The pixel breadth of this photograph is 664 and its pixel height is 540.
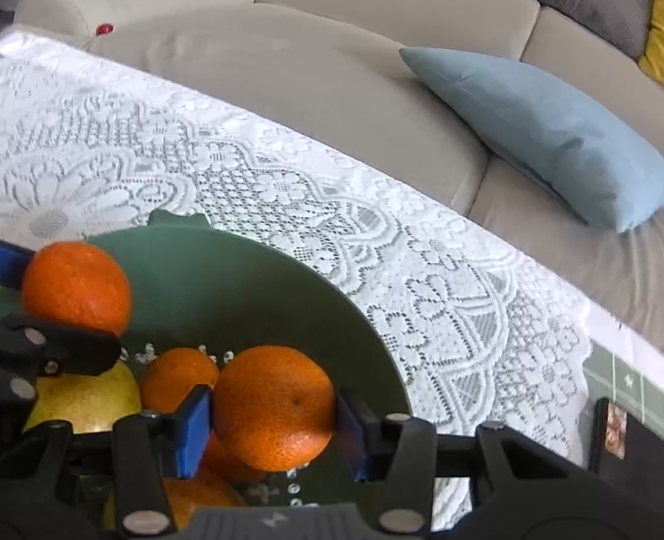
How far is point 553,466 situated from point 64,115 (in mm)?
527

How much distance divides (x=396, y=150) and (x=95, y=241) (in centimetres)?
41.4

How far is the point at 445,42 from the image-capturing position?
970 millimetres

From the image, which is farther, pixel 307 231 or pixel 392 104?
pixel 392 104

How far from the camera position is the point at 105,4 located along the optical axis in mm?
689

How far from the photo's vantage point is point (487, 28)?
0.928 metres

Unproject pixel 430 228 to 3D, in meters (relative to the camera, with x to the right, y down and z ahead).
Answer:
(0.096, -0.040, 0.417)

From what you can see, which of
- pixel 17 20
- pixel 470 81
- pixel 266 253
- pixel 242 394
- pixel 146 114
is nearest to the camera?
pixel 242 394

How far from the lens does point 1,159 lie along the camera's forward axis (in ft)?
1.077

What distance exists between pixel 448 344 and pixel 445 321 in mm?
22

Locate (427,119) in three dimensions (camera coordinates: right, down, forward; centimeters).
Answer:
(14.4, -22.1, 60.7)

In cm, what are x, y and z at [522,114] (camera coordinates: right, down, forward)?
(27.1, -21.7, 54.2)

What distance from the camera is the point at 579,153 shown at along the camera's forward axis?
49.0 cm

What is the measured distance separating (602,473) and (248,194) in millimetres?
376

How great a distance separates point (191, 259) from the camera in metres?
0.214

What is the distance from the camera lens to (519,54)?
927 mm

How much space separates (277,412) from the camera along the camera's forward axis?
128 millimetres

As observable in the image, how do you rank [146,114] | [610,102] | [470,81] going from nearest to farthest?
[146,114] < [470,81] < [610,102]

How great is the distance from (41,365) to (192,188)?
281 millimetres

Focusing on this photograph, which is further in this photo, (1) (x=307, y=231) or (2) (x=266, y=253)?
(1) (x=307, y=231)

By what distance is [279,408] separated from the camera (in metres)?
0.128

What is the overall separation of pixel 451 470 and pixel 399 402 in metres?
0.089

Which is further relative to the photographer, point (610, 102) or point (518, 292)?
point (610, 102)
